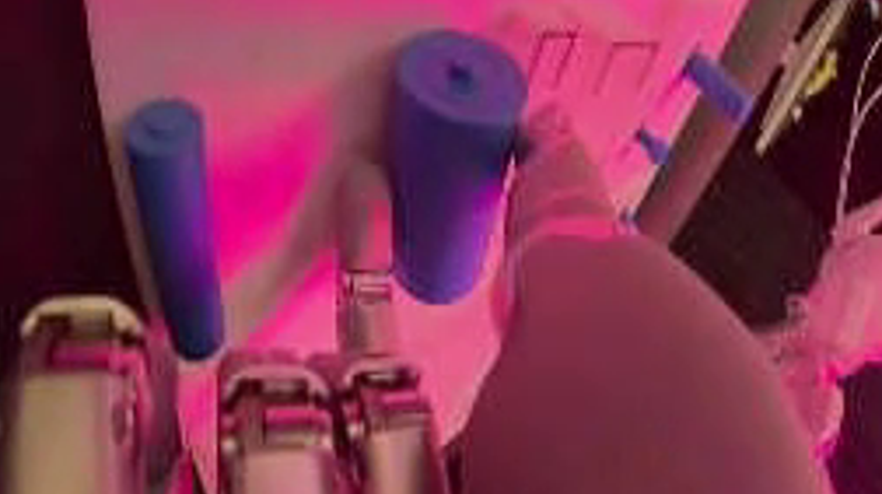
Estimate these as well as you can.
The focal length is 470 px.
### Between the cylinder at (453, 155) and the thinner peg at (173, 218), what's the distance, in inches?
Approx. 2.4 inches

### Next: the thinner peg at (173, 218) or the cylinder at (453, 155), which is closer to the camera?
The thinner peg

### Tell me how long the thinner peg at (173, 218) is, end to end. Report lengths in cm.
Approx. 4.9 centimetres

